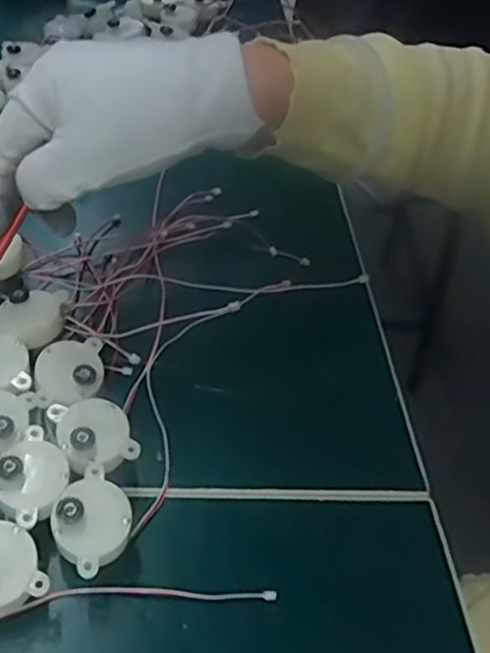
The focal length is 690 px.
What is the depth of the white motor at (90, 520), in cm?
28.3
